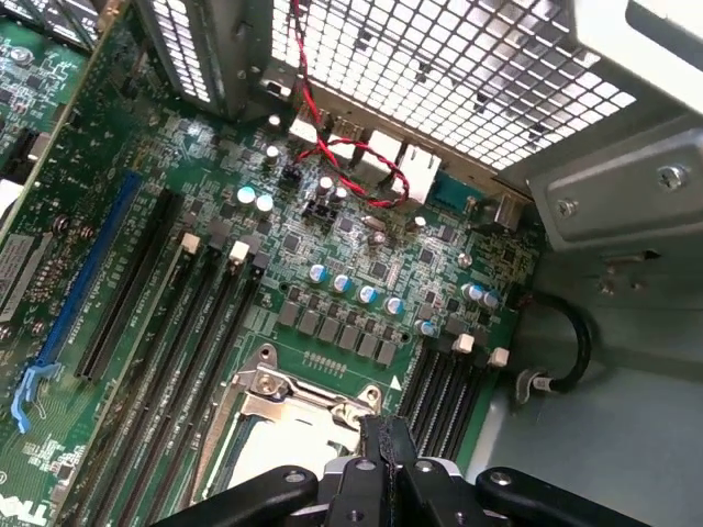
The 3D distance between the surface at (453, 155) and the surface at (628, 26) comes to 10 cm.
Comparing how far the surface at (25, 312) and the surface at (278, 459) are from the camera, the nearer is the surface at (25, 312).
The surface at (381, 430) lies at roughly 13 cm from the camera.
